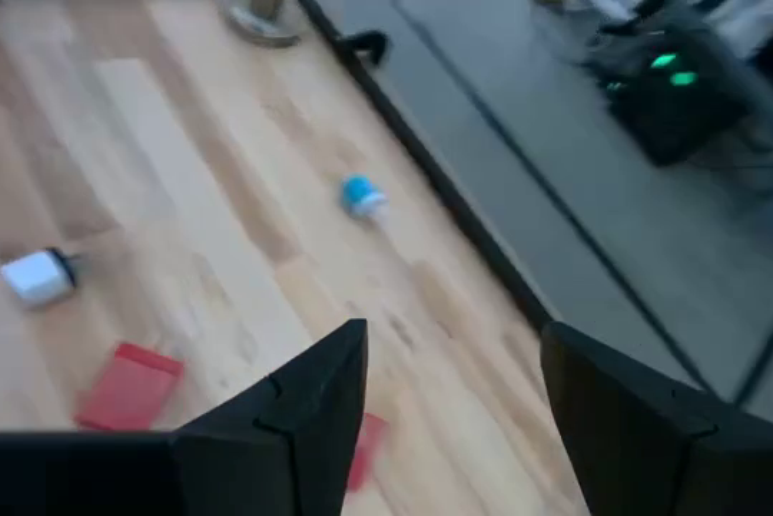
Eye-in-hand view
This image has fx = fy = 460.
**Question:** Is a rightward sweep from the image centre the one that risks meeting the red block at (x=130, y=393)?
**Answer:** no

**Question:** Which half of the photo should I crop off to keep the white charger, left or right?
**Answer:** right

**Question:** Which way should the camera turn, left or right, for the white charger to still be visible after whatever is at the centre of the current view has left the frame?
**Answer:** left

